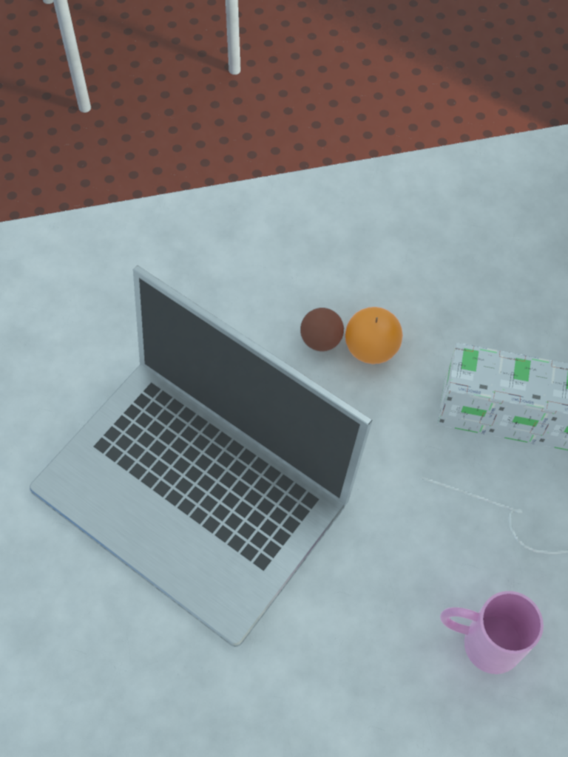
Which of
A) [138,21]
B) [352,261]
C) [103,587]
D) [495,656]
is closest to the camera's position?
[495,656]

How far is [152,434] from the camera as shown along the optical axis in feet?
4.258

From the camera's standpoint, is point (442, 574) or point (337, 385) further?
point (337, 385)

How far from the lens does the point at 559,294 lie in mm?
1411

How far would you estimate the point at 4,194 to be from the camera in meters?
2.412

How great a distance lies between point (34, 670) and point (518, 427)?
0.635 metres

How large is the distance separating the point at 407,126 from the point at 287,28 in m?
0.428

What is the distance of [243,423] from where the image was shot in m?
1.275

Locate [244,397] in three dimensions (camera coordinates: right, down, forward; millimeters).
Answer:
(-46, 22, 1224)

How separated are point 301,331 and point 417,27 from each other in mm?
1595

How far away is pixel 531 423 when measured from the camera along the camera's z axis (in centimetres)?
126.2

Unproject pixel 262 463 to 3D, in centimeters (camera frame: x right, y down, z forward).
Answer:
(-2.6, 10.4, 128.1)

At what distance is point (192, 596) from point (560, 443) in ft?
1.594

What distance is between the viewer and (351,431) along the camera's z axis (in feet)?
3.685

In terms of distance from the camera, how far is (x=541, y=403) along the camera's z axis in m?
1.227

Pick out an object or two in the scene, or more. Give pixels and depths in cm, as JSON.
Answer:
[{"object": "laptop", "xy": [208, 465], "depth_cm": 127.9}, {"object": "ball", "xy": [322, 329], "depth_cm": 132.1}]

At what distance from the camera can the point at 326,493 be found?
1265 millimetres

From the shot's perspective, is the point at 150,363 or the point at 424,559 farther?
the point at 150,363
